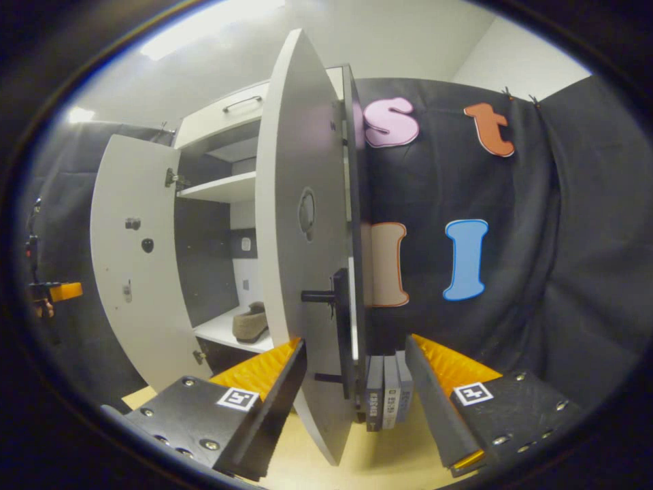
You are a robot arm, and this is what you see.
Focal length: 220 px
Depth reading at point [385, 188]? No need to be exact.
Estimated at 615 millimetres.
Tell me the distance from the viewpoint to point [443, 276]. No need to be exact.
Close to 590 millimetres.
What distance is point [222, 212] from the camera at? No need to be exact.
Maybe 722 millimetres.
Which one's further back, point [462, 229] or point [360, 299]?
Point [462, 229] sits farther back.
Range to point [453, 286]? No need to be exact.
Its depth is about 583 millimetres.
Where along the depth axis is point [411, 97], counting from the camera? No need to be exact.
It's 572 millimetres away.
Please estimate how far point [443, 276] lies from point [411, 97]. No need to be exact.
They're about 718 millimetres apart.
